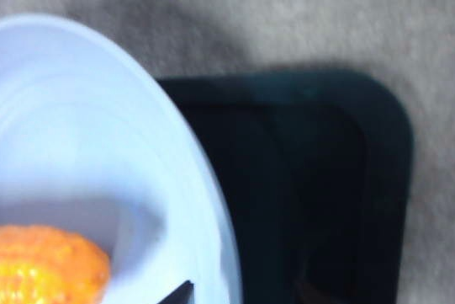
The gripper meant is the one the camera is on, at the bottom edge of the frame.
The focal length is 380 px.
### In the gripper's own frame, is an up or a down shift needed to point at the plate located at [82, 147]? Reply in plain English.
In the gripper's frame, pointing straight at the plate located at [82, 147] requires the gripper to move up.

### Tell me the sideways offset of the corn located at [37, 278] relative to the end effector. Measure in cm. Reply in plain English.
Compared with the fingertips, the corn located at [37, 278] sits off to the side by 7 cm left.

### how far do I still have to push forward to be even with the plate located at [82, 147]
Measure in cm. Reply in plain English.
The gripper's remaining advance to be level with the plate located at [82, 147] is 6 cm.

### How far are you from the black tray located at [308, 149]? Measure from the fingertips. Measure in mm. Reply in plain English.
Distance from the claw tips to the black tray located at [308, 149] is estimated at 52 mm.

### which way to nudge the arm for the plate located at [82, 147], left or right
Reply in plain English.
The plate located at [82, 147] is positioned to the gripper's left.

